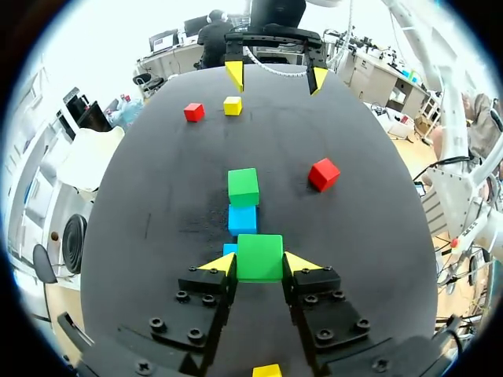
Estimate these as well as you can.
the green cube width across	1 inch
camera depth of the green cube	4 inches
